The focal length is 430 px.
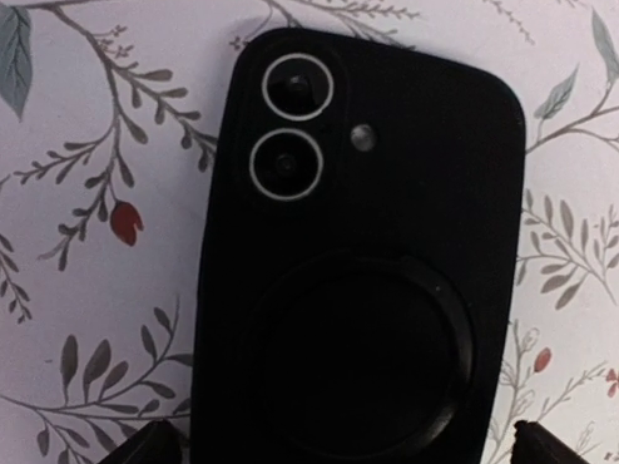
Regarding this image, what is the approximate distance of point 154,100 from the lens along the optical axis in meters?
0.099

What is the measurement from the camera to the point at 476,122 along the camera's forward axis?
0.317 feet

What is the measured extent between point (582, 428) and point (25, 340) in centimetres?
17.2

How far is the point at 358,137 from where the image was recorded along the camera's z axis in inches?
3.63

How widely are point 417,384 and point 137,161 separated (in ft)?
0.282

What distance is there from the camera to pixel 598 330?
11.4 centimetres

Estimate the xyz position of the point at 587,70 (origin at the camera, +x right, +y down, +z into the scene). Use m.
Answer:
(0.091, -0.054, 0.114)

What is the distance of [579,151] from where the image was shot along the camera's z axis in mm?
113

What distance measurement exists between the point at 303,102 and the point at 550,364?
103mm

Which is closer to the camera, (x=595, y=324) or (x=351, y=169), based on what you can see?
(x=351, y=169)

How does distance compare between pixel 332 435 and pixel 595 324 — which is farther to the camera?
pixel 595 324

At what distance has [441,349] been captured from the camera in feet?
0.310

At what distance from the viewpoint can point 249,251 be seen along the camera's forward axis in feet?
0.295

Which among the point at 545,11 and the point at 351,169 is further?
the point at 545,11

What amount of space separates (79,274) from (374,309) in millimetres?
72

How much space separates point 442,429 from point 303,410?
3.6 centimetres

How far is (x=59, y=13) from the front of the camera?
0.095 m

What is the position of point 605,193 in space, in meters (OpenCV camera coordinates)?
(0.095, -0.013, 0.114)

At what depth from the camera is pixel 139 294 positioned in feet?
0.322

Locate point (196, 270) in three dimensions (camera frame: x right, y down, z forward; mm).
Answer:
(-27, 9, 100)

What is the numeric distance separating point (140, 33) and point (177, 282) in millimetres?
65
